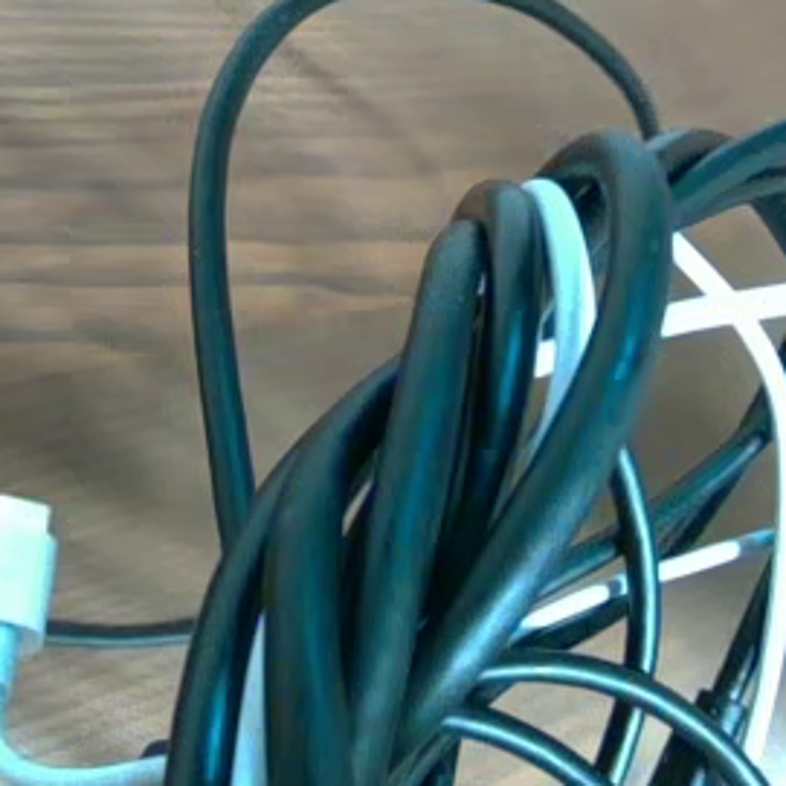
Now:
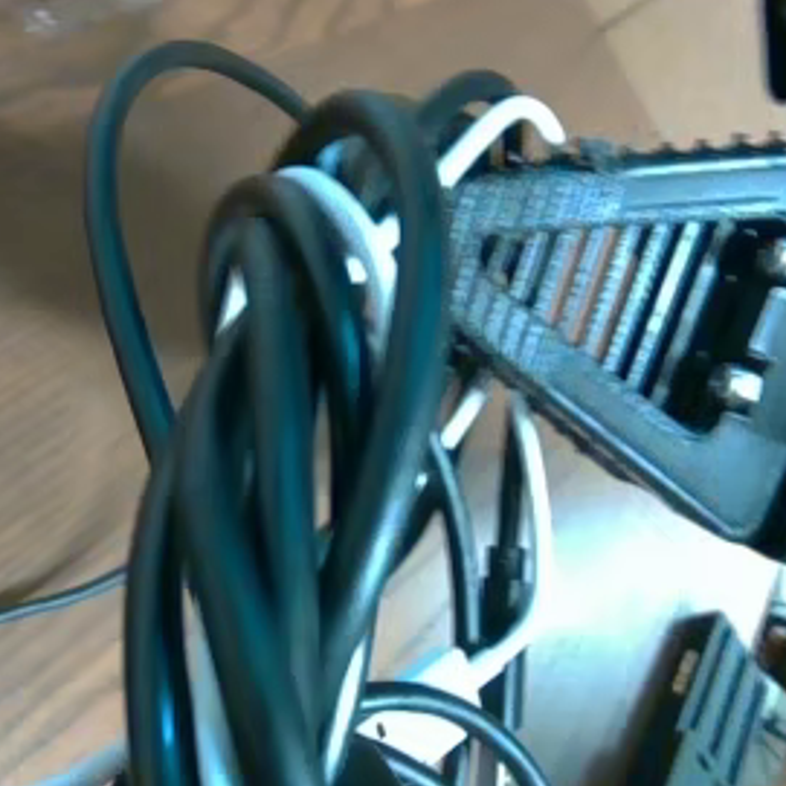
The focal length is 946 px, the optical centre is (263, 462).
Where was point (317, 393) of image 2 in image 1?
moved
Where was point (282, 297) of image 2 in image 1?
moved
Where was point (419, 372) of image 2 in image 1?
moved
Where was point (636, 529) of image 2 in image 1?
out of view
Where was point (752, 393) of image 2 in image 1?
out of view
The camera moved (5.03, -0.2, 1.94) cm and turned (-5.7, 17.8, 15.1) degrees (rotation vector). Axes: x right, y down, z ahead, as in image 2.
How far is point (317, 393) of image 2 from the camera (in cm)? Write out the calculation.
Match in image 1: it moved, so can't triangulate
Estimated depth ~ 8.0 cm
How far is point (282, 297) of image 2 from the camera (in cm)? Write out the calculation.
Match in image 1: it moved, so can't triangulate
Estimated depth ~ 8.2 cm
